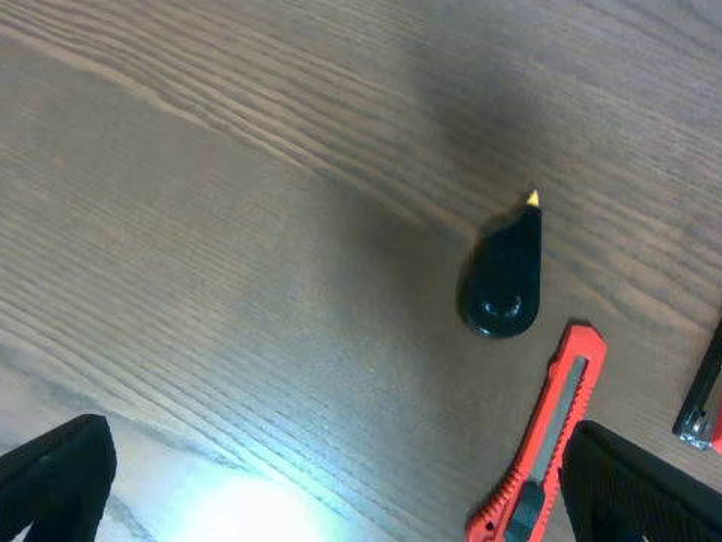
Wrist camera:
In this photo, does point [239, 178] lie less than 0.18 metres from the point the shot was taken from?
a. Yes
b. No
b. No

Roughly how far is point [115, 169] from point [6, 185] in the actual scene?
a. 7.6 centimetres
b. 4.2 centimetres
a. 7.6 centimetres

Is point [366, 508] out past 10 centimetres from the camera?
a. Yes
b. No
a. Yes

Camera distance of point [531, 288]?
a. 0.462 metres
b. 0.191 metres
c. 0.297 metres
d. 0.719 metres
c. 0.297 metres

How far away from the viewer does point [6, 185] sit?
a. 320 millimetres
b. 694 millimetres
a. 320 millimetres

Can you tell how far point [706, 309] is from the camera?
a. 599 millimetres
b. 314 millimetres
b. 314 millimetres

